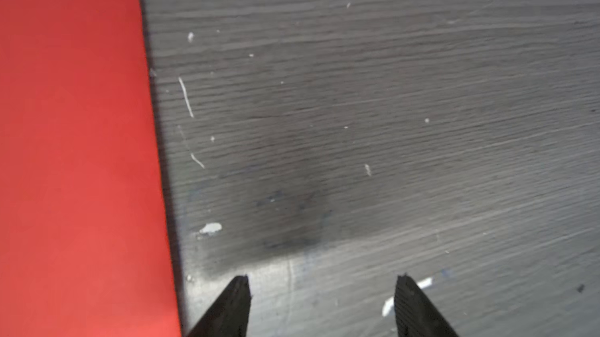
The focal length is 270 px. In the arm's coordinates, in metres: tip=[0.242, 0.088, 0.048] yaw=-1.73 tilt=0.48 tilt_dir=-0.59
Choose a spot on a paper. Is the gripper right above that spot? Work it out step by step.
Paper: pixel (54, 122)
Going straight down, the gripper lands at: (313, 242)
Gap right in the image ~ -0.103 m
Gap up in the image ~ 0.054 m
Image right, in the arm's axes = (cos(yaw), sin(yaw)) = (cos(-1.73), sin(-1.73)) = (-0.159, -0.987)
Image up, in the arm's axes = (-sin(yaw), cos(yaw)) = (0.987, -0.159)
Move = gap right * image right + gap up * image up = -0.103 * (-0.159, -0.987) + 0.054 * (0.987, -0.159) = (0.070, 0.093) m
Goal = tip + move = (0.242, 0.088) + (0.070, 0.093) = (0.312, 0.181) m
Length of the move = sqrt(0.070**2 + 0.093**2) = 0.116 m
Lined up (within 0.02 m)? 0.116 >= 0.02, so no
